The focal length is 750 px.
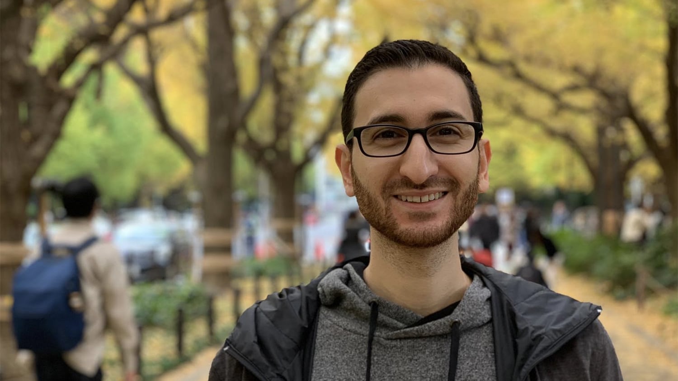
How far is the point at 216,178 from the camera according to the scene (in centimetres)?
1391

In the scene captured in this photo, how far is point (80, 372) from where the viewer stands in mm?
4102

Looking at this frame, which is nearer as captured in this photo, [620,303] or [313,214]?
[620,303]

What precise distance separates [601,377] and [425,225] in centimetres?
57

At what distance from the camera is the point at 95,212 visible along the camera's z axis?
460 centimetres

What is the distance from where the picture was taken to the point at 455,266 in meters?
2.00

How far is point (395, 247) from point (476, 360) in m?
0.35

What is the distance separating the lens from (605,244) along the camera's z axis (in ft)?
60.1

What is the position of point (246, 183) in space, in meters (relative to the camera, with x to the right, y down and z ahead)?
(-8.28, -0.63, 67.19)

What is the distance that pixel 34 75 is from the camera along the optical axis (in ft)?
22.9

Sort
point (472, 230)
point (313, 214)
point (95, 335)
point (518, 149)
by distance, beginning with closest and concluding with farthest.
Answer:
point (95, 335) < point (472, 230) < point (518, 149) < point (313, 214)

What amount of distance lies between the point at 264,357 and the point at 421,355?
40cm

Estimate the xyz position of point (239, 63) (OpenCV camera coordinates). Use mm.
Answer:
(-2999, -3829, 22578)

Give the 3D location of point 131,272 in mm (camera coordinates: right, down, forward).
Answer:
(-4924, 1949, 17828)

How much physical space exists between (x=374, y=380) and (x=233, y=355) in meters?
0.36

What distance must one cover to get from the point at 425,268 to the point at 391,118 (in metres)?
0.40

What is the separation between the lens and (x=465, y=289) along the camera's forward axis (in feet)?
6.64

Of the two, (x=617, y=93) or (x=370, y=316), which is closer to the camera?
(x=370, y=316)

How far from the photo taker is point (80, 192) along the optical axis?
444cm

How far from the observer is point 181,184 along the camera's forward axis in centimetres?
6644

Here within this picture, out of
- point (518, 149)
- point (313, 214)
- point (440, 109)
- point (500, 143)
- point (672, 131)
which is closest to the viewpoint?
point (440, 109)

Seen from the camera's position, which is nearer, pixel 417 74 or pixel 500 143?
pixel 417 74

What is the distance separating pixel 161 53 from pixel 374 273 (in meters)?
15.8
